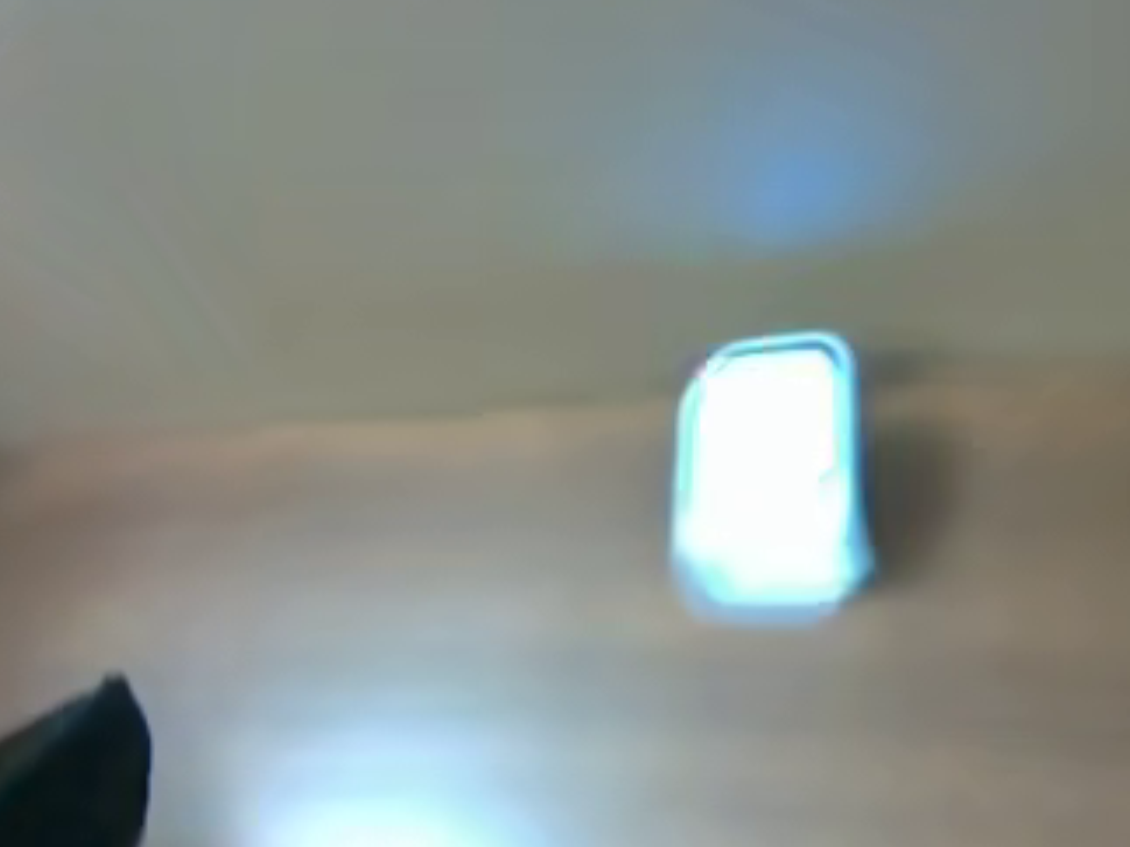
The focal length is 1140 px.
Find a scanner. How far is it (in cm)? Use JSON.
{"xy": [778, 467], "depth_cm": 61.8}
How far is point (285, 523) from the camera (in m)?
0.821
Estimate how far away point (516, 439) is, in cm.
80.1
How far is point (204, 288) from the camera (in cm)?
77.4
